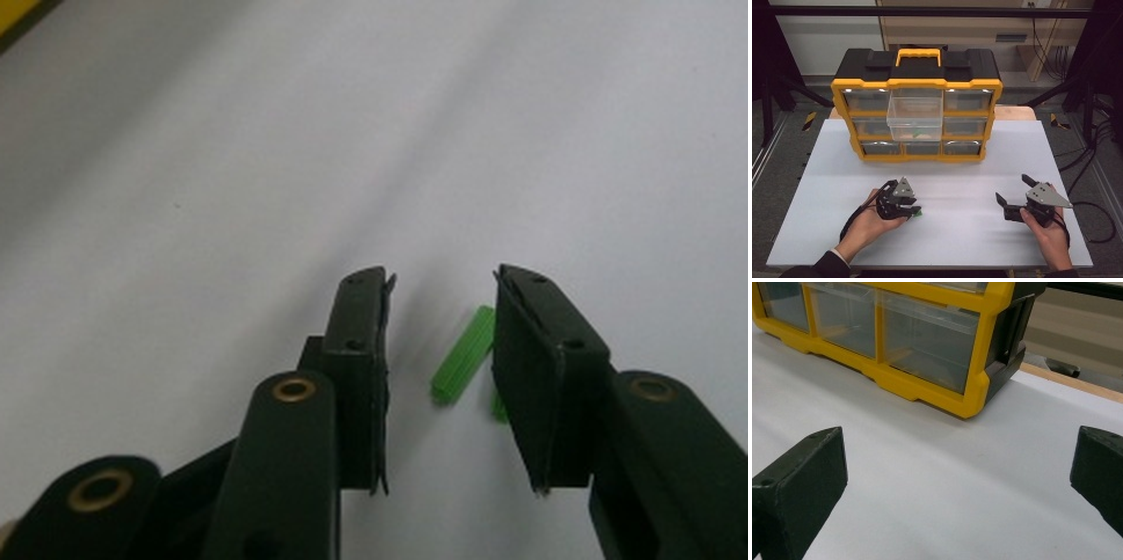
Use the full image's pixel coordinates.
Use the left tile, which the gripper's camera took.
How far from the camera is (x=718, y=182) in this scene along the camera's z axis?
5.31 inches

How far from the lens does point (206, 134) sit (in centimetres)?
15.1

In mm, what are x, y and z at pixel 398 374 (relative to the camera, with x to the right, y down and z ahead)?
(6, 23, 124)

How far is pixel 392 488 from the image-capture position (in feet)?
0.379

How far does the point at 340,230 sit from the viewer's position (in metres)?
0.138

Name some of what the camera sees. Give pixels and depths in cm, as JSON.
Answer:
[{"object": "small green plastic peg", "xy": [462, 355], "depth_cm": 12.2}]

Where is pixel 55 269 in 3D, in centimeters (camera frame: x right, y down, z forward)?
(-8.7, -0.3, 14.0)

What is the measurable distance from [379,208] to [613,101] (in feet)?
0.251

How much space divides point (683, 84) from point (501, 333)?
0.357 ft

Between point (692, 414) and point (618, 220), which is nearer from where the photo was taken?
point (692, 414)

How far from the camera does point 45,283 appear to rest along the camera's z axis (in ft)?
0.455

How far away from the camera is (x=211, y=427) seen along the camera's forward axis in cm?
12.3

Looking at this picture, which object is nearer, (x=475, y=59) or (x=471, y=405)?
(x=471, y=405)

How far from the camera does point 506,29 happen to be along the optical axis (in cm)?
15.8

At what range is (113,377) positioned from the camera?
0.129 metres

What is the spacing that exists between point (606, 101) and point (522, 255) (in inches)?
2.22

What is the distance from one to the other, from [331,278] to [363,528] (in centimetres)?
6.0

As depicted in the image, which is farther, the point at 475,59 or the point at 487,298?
the point at 475,59
